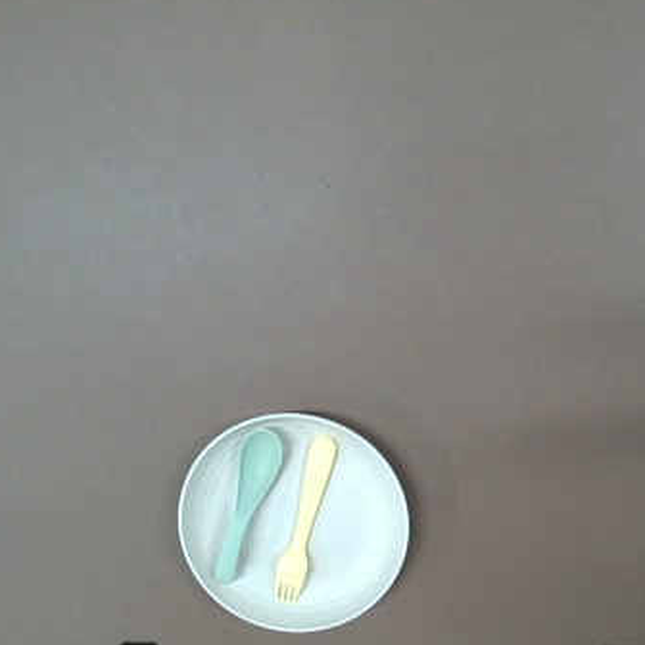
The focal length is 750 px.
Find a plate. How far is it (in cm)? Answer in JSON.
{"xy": [359, 536], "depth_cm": 66.1}
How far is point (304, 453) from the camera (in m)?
0.646
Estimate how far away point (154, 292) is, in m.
0.621
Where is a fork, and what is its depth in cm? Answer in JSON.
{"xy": [321, 452], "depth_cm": 64.3}
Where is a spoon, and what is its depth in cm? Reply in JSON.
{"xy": [262, 446], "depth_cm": 63.6}
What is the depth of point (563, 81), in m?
0.587
